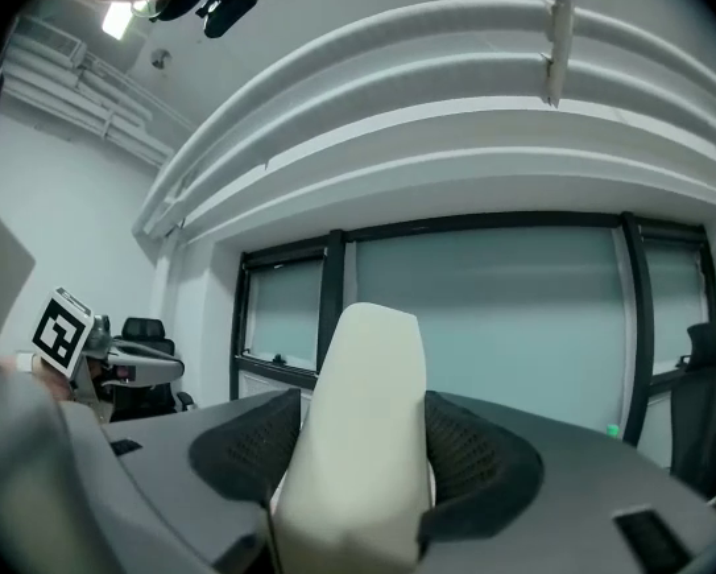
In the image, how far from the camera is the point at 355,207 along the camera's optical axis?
90.8 cm

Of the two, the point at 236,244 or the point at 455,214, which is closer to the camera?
the point at 455,214

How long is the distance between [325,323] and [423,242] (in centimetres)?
68.4

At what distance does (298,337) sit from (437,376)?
85.3 cm

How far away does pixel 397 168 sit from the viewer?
2.537 ft

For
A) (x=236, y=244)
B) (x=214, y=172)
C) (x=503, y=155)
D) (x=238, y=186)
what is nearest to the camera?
(x=503, y=155)

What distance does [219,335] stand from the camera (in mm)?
1314

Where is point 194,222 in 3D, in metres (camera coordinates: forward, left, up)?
(1.329, 1.320, 0.520)

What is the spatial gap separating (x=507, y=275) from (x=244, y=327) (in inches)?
68.72

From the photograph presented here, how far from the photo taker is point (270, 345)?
133.1 cm

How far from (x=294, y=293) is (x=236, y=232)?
559 mm

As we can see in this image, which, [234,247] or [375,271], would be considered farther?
[234,247]

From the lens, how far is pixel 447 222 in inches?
36.21

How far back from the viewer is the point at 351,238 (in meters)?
1.137

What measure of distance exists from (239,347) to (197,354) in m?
0.315

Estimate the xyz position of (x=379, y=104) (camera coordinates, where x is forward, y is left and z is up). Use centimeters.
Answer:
(55.8, -6.5, 64.3)

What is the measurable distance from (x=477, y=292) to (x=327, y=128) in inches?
38.09

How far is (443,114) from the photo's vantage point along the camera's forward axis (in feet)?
1.940

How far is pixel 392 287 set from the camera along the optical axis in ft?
3.410

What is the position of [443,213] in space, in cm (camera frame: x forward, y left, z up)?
(89.3, -41.6, 36.5)

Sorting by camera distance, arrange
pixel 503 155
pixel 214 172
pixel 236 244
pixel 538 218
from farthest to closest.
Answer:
pixel 236 244 > pixel 214 172 > pixel 538 218 > pixel 503 155

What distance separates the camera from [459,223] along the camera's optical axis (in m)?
0.897
